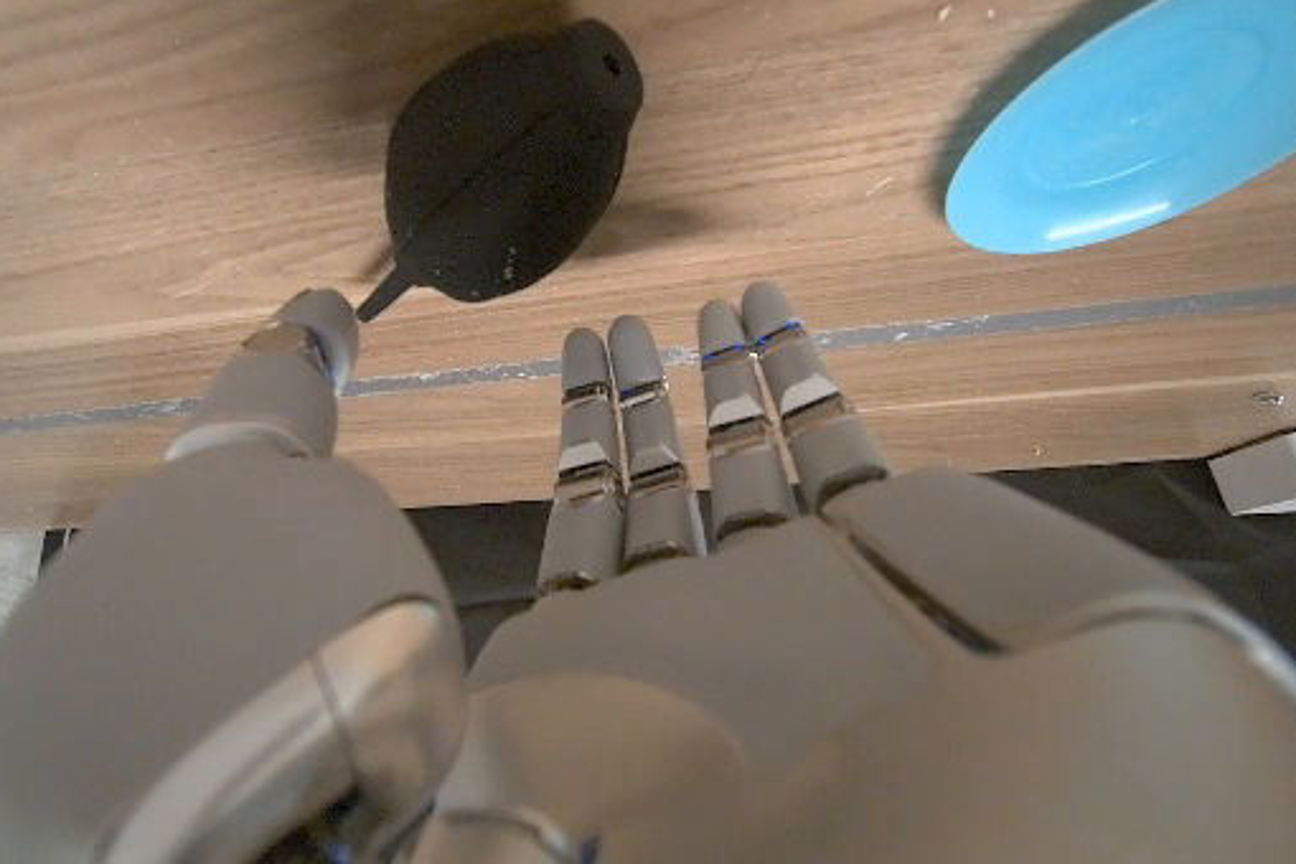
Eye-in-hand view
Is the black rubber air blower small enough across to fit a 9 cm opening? yep
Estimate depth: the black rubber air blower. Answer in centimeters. The camera is 12.1 cm from the black rubber air blower.
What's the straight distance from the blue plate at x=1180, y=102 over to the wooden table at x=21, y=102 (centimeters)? About 31.9 cm, straight-line.
